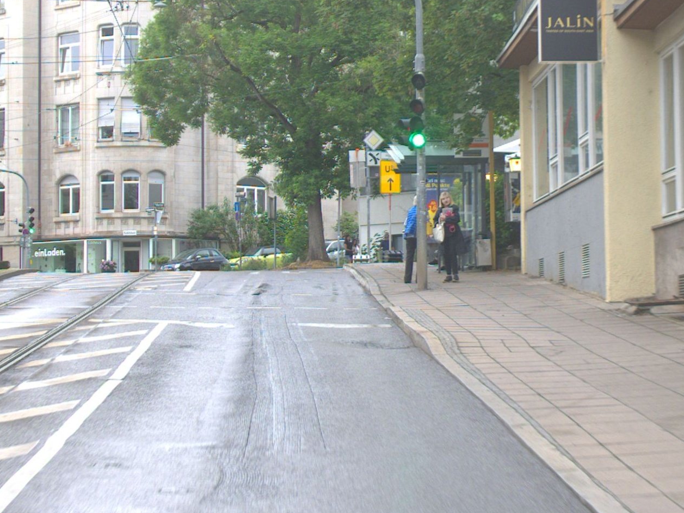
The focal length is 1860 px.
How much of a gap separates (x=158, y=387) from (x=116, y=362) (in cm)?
172

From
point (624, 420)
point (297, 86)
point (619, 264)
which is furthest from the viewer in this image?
point (297, 86)

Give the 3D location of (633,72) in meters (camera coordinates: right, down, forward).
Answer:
(3.99, -2.50, 25.54)

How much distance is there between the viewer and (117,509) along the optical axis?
8973 millimetres

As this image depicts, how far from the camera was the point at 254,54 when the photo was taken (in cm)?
6971

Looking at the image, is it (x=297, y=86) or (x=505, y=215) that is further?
(x=297, y=86)

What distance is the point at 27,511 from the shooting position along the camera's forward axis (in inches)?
344

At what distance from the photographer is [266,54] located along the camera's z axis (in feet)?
224

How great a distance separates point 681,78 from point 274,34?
148ft

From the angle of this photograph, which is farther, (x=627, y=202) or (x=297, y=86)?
(x=297, y=86)

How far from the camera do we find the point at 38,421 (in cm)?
1237

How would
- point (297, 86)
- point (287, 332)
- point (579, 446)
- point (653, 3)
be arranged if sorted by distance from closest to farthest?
point (579, 446), point (287, 332), point (653, 3), point (297, 86)

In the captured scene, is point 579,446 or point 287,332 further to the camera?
point 287,332

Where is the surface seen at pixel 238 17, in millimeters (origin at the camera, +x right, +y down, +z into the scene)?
(-4163, -9489, 74348)

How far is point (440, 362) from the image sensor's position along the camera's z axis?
59.4ft

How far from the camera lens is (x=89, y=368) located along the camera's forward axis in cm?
1658

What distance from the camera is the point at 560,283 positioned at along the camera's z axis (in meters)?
31.1

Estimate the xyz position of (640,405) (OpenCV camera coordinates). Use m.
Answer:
(2.17, 1.07, 13.60)

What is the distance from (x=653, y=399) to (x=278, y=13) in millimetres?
55914

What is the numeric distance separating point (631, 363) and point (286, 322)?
24.0 ft

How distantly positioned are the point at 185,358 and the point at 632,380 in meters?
4.80

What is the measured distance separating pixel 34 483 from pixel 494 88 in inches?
1106

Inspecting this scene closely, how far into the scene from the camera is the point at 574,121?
104ft
